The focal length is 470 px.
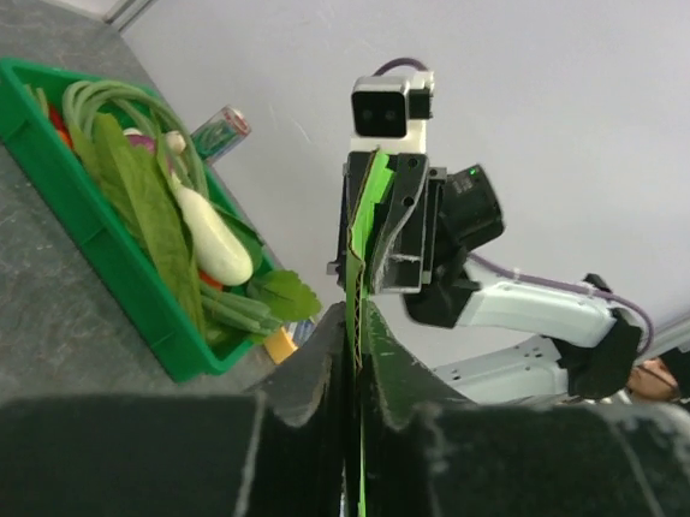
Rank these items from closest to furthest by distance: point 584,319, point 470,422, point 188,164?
point 470,422
point 584,319
point 188,164

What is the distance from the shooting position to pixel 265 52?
838 mm

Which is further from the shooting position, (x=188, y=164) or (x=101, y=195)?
(x=188, y=164)

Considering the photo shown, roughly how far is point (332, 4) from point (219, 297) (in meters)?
0.559

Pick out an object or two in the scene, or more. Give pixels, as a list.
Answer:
- card (358, 262)

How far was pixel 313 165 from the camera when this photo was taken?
34.21 inches

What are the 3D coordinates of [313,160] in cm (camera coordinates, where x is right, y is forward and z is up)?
(-5.8, 86.7, 18.0)

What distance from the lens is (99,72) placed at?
707mm

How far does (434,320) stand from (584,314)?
17.4 centimetres

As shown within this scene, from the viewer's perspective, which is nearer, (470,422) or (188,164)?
(470,422)

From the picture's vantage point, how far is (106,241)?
0.467 m

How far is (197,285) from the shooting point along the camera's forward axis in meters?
0.506

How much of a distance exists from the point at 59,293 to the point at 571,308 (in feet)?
1.669

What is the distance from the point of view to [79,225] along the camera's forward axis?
472 mm

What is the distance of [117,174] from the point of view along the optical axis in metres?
0.447

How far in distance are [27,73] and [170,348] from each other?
30.9 centimetres

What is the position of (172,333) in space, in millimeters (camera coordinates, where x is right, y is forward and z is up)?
(-170, 471, -74)

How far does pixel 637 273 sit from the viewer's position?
2.593 ft
